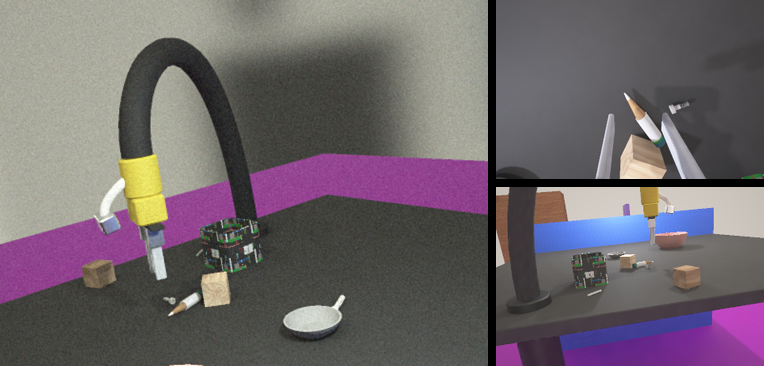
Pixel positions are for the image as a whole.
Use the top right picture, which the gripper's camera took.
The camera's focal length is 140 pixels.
The separation between the fingertips and the bolt near (677, 107) measures 8.9 centimetres.
Compared with the jaws, the marker is off to the right.
Before approaching the cube, the arm must first move 0.9 centimetres to the right and 7.6 centimetres down.
